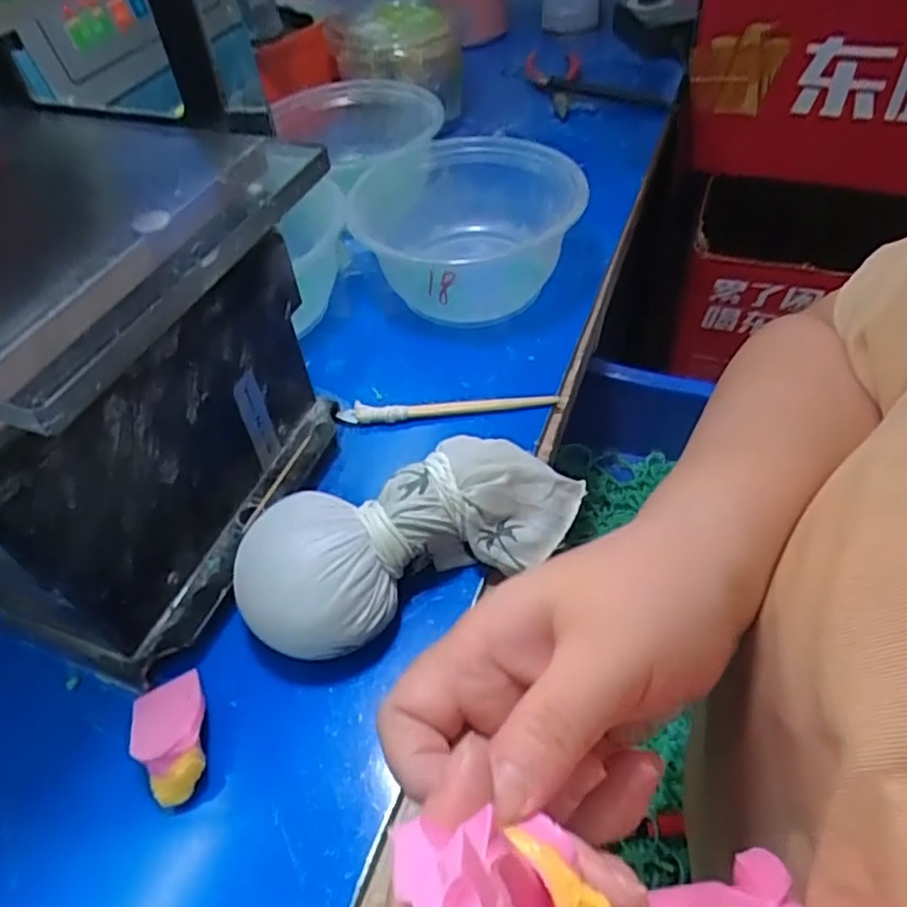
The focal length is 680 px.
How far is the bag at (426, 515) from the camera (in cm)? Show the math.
Endpoints: (256, 637), (584, 481)
Actual span ≈ 15.0 cm
Span in the image = sqrt((584 - 256)^2 + (637 - 481)^2) = 363 px
Depth = focal length * actual span / span in the image = 680 * 15.0 / 363 = 28.1 cm
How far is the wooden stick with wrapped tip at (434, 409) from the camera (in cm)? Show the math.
Endpoints: (335, 413), (555, 405)
Actual span ≈ 11.5 cm
Span in the image = sqrt((555 - 335)^2 + (413 - 405)^2) = 220 px
Depth = focal length * actual span / span in the image = 680 * 11.5 / 220 = 35.5 cm
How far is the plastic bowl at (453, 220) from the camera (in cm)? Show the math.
Endpoints: (346, 205), (587, 205)
Actual span ≈ 14.8 cm
Span in the image = 587 - 346 = 241 px
Depth = focal length * actual span / span in the image = 680 * 14.8 / 241 = 41.8 cm
